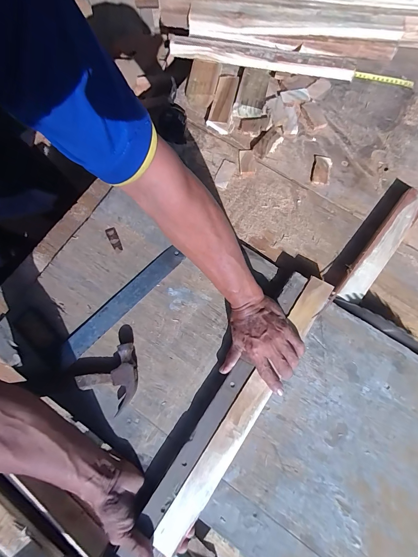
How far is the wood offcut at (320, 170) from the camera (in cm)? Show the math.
Endpoints: (323, 156), (317, 185)
True span ≈ 5.9 cm
Span in pixels = √((323 - 317)² + (185 - 156)²) = 30 px
Focal length ≈ 280 px
Depth = focal length · true span / span in pixels = 280 · 5.9 / 30 = 55.1 cm
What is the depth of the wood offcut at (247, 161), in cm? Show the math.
Endpoints: (247, 150), (247, 175)
True span ≈ 5.2 cm
Span in pixels = 175 - 150 = 25 px
Depth = focal length · true span / span in pixels = 280 · 5.2 / 25 = 58.2 cm
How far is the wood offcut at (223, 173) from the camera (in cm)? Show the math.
Endpoints: (231, 162), (217, 188)
True span ≈ 6.0 cm
Span in pixels = √((231 - 217)² + (188 - 162)²) = 30 px
Depth = focal length · true span / span in pixels = 280 · 6.0 / 30 = 56.0 cm
